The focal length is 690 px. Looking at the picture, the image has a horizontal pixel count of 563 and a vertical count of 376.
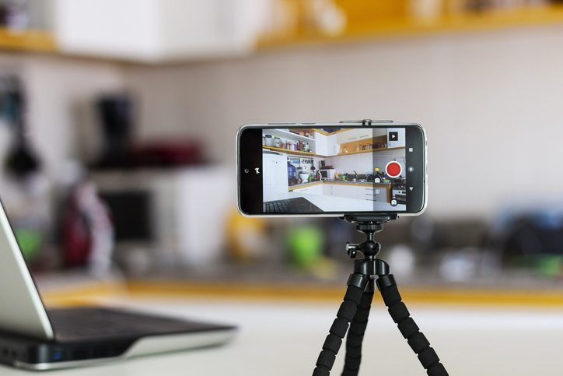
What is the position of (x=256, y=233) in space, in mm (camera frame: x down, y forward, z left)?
(194, 2953, 109)

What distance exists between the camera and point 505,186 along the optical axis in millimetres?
2705

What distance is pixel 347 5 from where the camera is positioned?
2.85 m

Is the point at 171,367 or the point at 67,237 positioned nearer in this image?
the point at 171,367

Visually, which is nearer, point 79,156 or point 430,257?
point 430,257

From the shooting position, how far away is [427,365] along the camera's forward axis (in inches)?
27.4

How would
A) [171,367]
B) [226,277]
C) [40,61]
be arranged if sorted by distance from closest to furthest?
1. [171,367]
2. [226,277]
3. [40,61]

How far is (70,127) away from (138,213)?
64cm

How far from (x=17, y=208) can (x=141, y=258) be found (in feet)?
1.76

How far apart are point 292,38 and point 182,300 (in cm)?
110

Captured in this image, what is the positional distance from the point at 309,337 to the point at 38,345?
0.41 m

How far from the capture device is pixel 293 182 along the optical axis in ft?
2.40

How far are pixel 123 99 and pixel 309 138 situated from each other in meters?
2.51

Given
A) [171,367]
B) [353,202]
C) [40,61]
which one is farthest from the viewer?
[40,61]

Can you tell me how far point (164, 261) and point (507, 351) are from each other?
196cm

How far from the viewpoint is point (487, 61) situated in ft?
8.95

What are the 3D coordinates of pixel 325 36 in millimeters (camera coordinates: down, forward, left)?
(-584, 2639, -169)

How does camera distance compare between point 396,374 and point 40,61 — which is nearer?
point 396,374

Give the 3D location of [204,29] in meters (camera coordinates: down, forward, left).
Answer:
(-0.65, 2.84, 0.32)

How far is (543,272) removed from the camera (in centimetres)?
226

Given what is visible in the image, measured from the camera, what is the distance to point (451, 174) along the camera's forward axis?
109 inches

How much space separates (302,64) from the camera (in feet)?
9.95

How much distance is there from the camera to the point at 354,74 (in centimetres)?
294
